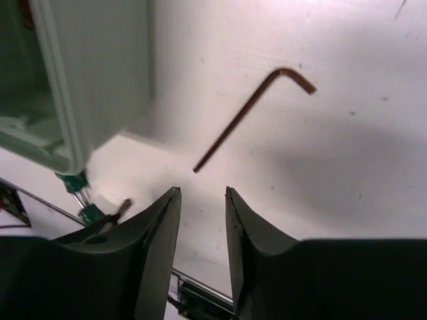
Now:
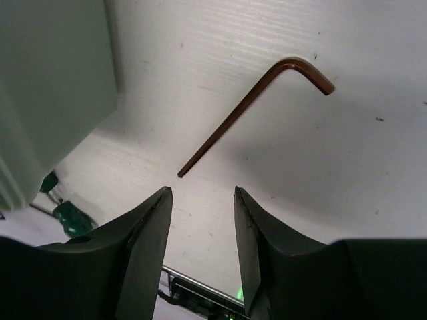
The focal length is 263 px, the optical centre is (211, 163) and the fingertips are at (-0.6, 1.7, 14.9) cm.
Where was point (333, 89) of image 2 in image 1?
[315, 89]
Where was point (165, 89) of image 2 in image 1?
[187, 95]
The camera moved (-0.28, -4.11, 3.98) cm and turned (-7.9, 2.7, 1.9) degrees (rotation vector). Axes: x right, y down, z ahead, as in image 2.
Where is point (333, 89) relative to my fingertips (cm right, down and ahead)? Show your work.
Match in image 1: (315, 89)
Lens distortion: small
Corrected for the turn = (315, 89) rotated by (7.9, -2.7, -1.9) degrees = (303, 46)
Shift in y = 46 - 89 = -43 px
Pixels from centre = 46 - 163 = -117 px
Depth = (focal length · move down - pixels from centre · move ahead) / shift = (263 · (-4.11) - (-117) · 3.98) / (-43) = (-1080.93 - (-465.66)) / (-43) = -615.27 / (-43) = 14.3 cm
Right of the camera = (x - centre x) · depth / focal length = (333 - 211) · 14.3 / 263 = 6.6 cm
Down from the camera = (y - centre y) · depth / focal length = (89 - 163) · 14.3 / 263 = -4.0 cm
From the fingertips = (right, down, depth) - fingertips = (6.6, -4.0, 14.3) - (-0.6, 1.7, 14.9) = (7.2, -5.7, -0.6) cm
Between the fingers? no
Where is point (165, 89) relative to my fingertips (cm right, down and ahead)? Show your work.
Match in image 1: (187, 95)
Lens distortion: small
Corrected for the turn = (187, 95) rotated by (7.9, -2.7, -1.9) degrees = (170, 55)
Shift in y = 55 - 89 = -34 px
Pixels from centre = 55 - 163 = -108 px
Depth = (focal length · move down - pixels from centre · move ahead) / shift = (263 · (-4.11) - (-108) · 3.98) / (-34) = (-1080.93 - (-429.84)) / (-34) = -651.09 / (-34) = 19.1 cm
Right of the camera = (x - centre x) · depth / focal length = (165 - 211) · 19.1 / 263 = -3.3 cm
Down from the camera = (y - centre y) · depth / focal length = (89 - 163) · 19.1 / 263 = -5.4 cm
From the fingertips = (right, down, depth) - fingertips = (-3.3, -5.4, 19.1) - (-0.6, 1.7, 14.9) = (-2.7, -7.1, 4.2) cm
Between the fingers? no
